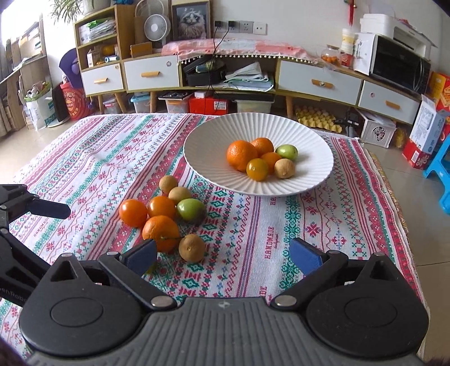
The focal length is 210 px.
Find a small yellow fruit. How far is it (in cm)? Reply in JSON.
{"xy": [285, 168], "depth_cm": 25.1}
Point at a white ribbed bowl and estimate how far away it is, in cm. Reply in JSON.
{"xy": [207, 144], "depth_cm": 31.2}
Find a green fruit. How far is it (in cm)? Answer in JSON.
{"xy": [288, 151], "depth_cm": 28.1}
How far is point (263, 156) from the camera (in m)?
0.280
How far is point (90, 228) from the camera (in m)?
0.221
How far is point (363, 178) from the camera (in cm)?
28.3
